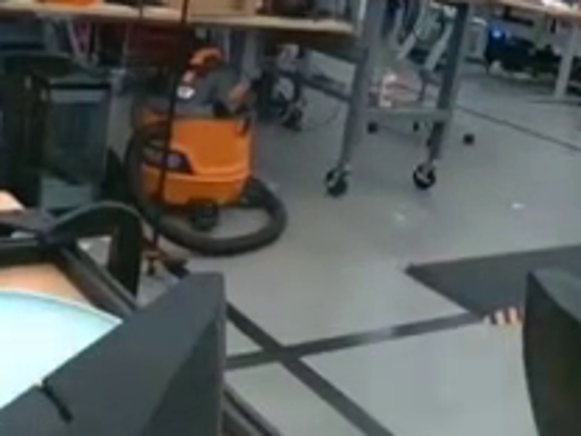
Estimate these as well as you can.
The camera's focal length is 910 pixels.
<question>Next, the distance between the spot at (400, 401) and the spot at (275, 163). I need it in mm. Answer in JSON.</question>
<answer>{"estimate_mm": 2038}</answer>
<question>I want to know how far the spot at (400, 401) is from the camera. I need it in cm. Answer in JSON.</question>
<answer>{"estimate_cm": 237.6}</answer>
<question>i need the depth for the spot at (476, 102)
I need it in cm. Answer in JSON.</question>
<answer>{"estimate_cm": 608.7}</answer>
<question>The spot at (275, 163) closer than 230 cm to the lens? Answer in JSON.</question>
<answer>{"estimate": false}</answer>
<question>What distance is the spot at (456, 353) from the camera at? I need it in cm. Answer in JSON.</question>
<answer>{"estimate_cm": 269.0}</answer>
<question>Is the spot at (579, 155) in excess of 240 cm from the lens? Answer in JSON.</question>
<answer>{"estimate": true}</answer>
